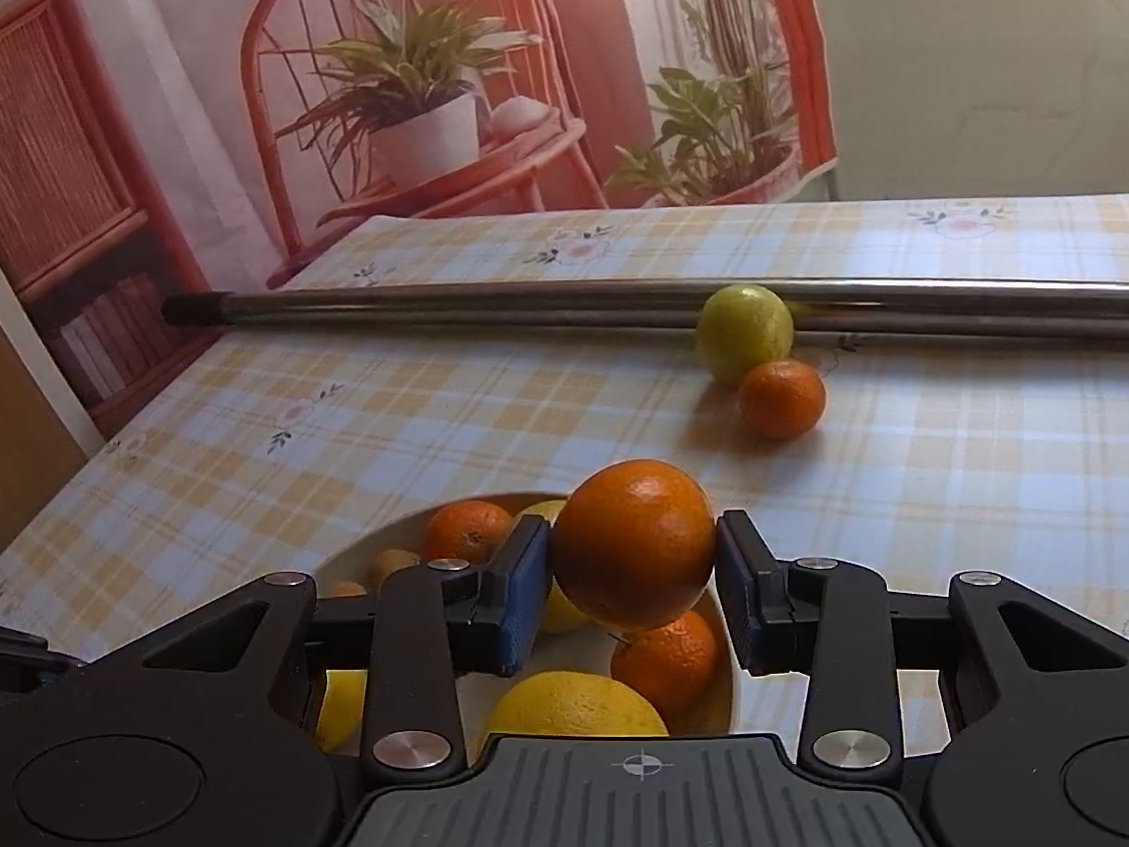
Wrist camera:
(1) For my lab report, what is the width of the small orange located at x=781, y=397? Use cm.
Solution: Probably around 3.9 cm.
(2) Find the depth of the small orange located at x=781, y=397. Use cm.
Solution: Its depth is about 30.9 cm.
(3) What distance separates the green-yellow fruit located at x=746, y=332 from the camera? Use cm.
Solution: Around 33.7 cm.
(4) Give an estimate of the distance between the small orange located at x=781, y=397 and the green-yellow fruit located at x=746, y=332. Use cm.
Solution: It comes to 4.1 cm.
